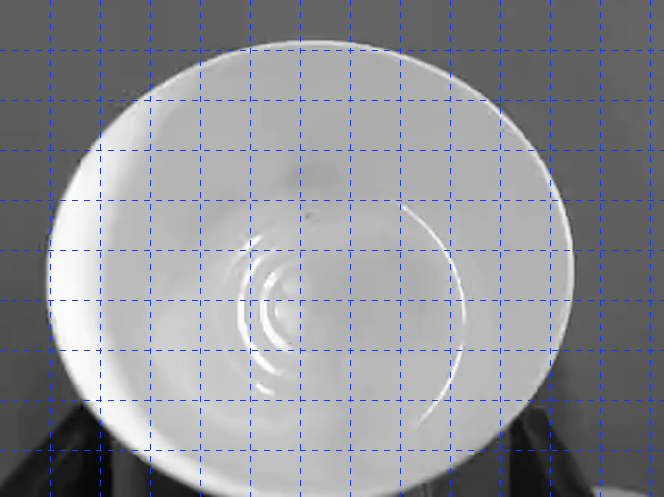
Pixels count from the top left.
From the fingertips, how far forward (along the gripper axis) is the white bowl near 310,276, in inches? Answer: The white bowl near 310,276 is 0.9 inches ahead.
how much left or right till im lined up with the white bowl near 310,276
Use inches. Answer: About 0.1 inches left, I think.
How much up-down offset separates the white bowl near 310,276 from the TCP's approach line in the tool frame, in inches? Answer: You need 1.1 inches up.
